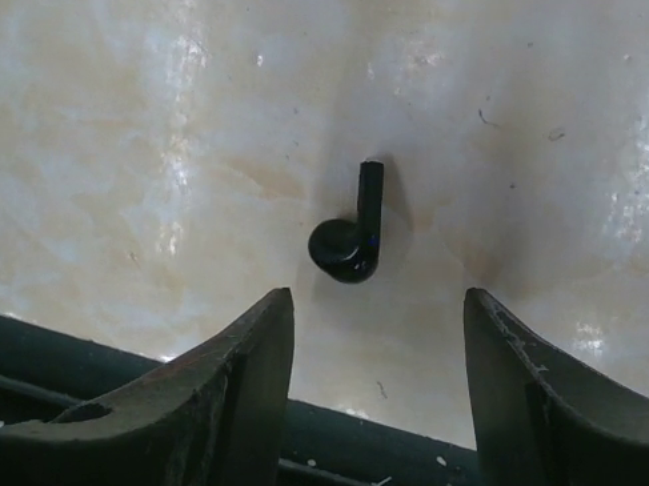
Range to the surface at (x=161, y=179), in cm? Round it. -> 16 cm
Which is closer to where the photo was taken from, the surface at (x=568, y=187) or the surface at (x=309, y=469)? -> the surface at (x=568, y=187)
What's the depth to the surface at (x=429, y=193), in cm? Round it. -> 14 cm
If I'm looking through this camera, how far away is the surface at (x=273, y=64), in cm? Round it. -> 15 cm
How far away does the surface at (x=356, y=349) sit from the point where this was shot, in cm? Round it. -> 16 cm
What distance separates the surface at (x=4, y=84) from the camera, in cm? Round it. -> 17 cm
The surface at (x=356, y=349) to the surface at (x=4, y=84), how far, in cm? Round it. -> 12 cm
